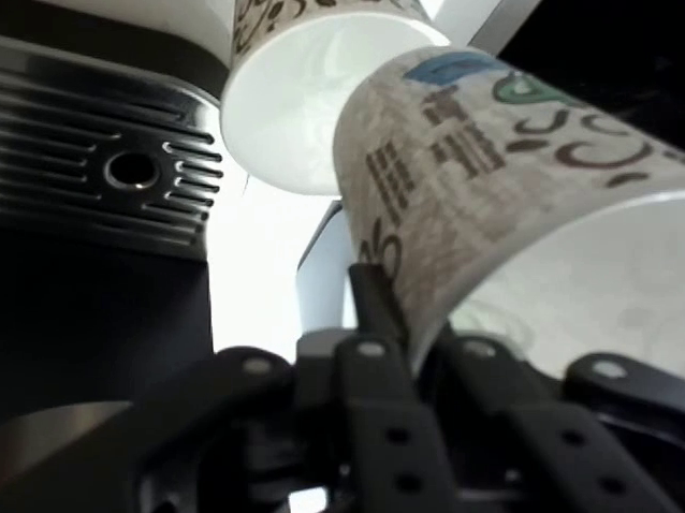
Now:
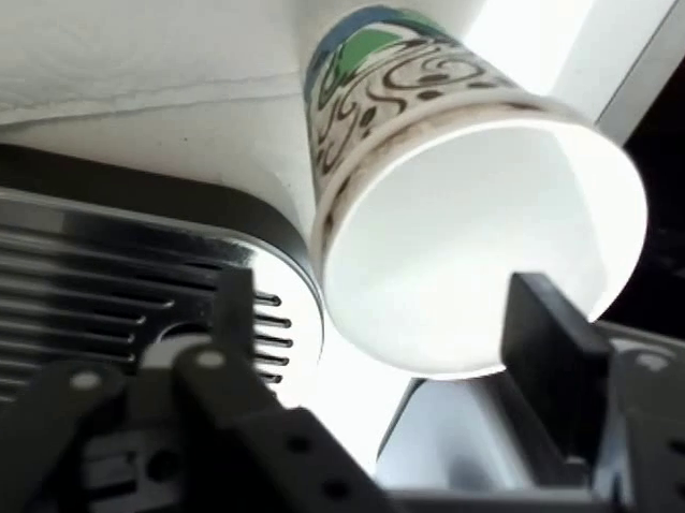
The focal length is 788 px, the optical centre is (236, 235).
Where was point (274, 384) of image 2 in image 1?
[205, 207]
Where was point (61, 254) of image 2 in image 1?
[23, 89]
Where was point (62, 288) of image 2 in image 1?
[24, 117]
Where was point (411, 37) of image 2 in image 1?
out of view
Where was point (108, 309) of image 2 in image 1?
[64, 137]
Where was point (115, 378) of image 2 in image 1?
on the gripper
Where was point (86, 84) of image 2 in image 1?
out of view
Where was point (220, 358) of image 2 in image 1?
on the gripper
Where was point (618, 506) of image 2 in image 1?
on the gripper
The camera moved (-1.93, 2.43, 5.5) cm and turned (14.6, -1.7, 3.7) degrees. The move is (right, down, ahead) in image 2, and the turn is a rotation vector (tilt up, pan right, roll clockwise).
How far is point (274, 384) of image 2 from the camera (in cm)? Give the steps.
Same point in image 1: (205, 207)
Lens distortion: small
With the camera's turn undone = (205, 207) rotated by (-14.6, 1.7, -3.7) degrees = (233, 412)
Shift in x = 233 - 274 = -41 px
Pixels from centre = 233 - 236 = -3 px
Depth = (focal length * move right - pixels from centre * move ahead) / shift = (788 * (-1.93) - (-3) * 5.5) / (-41) = (-1520.84 - (-16.5)) / (-41) = -1504.34 / (-41) = 36.7 cm
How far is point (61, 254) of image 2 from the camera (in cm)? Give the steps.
Same point in image 1: (23, 89)
Lens distortion: small
With the camera's turn undone = (23, 89) rotated by (-14.6, 1.7, -3.7) degrees = (48, 305)
Shift in y = 305 - 254 = 51 px
Pixels from centre = 305 - 235 = 70 px
Depth = (focal length * move down - pixels from centre * move ahead) / shift = (788 * 2.43 - 70 * 5.5) / 51 = (1914.84 - 385) / 51 = 1529.84 / 51 = 30.0 cm
